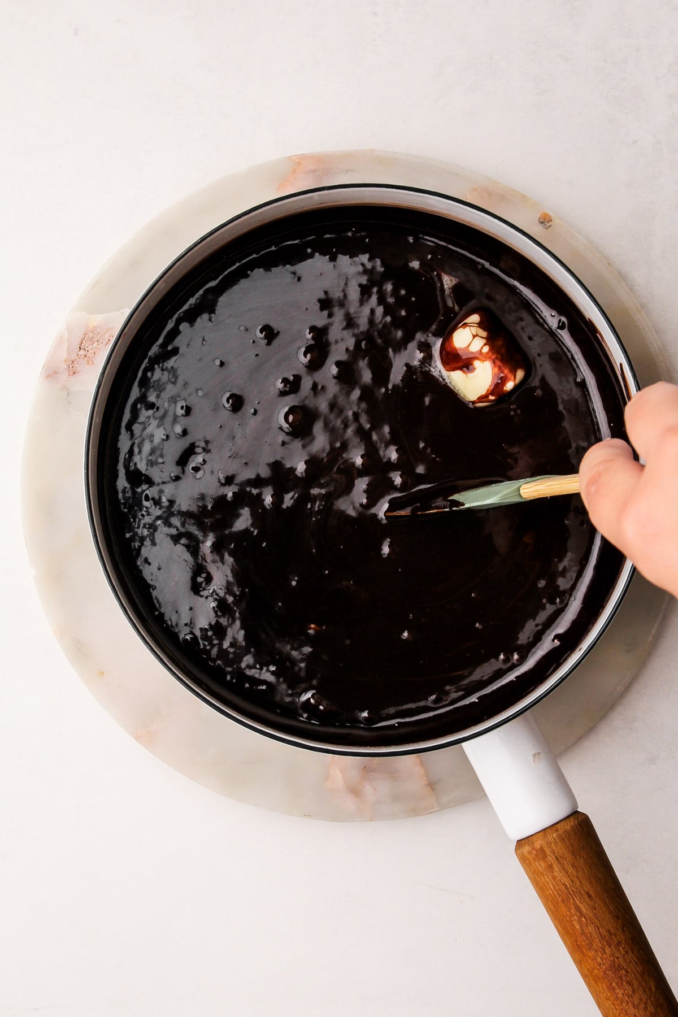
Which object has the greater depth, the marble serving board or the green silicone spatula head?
the marble serving board
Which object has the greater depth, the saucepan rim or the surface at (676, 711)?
the surface at (676, 711)
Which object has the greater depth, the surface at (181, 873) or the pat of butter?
the surface at (181, 873)
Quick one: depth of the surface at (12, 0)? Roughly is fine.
37 cm
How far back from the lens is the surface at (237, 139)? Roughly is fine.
36 cm
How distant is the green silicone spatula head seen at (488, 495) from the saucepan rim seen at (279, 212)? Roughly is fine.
11 cm
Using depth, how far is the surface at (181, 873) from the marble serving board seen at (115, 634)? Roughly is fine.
11 cm
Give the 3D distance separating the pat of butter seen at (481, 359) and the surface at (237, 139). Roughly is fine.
14 cm
